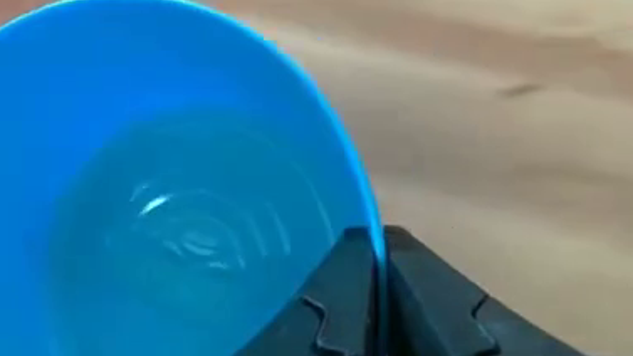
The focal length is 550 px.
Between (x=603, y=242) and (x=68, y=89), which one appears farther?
(x=603, y=242)

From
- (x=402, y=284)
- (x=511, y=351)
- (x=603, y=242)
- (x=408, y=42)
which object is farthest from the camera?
(x=408, y=42)

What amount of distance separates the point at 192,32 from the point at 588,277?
12.6cm

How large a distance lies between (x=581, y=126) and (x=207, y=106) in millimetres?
110

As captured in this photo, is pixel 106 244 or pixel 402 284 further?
pixel 106 244

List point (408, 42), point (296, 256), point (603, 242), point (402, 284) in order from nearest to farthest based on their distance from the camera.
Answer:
point (402, 284) → point (296, 256) → point (603, 242) → point (408, 42)

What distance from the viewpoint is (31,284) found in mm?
145

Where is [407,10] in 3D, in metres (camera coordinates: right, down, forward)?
(0.030, -0.055, 0.179)

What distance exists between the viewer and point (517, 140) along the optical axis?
165 mm

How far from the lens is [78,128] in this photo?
141 millimetres

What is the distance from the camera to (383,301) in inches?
3.57

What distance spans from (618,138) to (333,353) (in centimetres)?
13.5

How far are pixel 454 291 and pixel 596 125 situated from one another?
0.360 ft

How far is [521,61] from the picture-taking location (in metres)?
0.168

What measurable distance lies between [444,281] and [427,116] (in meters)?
0.099

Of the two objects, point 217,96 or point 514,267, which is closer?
point 217,96

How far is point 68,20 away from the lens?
119 millimetres

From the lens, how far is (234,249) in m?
0.137

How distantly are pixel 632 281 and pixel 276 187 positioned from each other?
104mm

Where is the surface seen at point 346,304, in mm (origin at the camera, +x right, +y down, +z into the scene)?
(4, 17, 73)

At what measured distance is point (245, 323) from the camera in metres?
0.135

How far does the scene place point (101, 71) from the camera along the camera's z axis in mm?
131

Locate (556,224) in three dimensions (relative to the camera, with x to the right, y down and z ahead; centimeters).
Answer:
(7.1, 1.4, 15.9)
